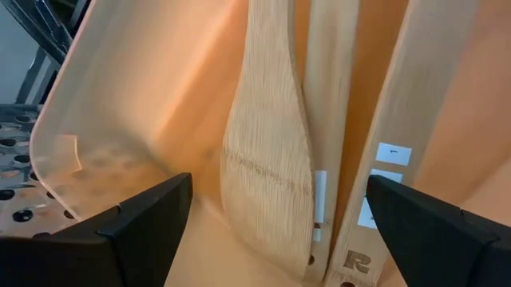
Q1. How much higher or lower than the tool line is the spatula, as seen by the wrist camera?
A1. up by 0.8 cm

Q2. how far sideways is the orange bin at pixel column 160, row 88 from the tool tip
A2. left by 7.7 cm

Q3. How far is the spatula displaced sideways from the gripper fingers?
A3. left by 0.5 cm

Q4. Would a 1.1 cm advance of the TCP along its approach vector fall short of the spatula? Yes or no?
A4. yes

Q5. How much does the wrist need to advance for the fingertips to be even with the orange bin?
A5. 8.4 cm

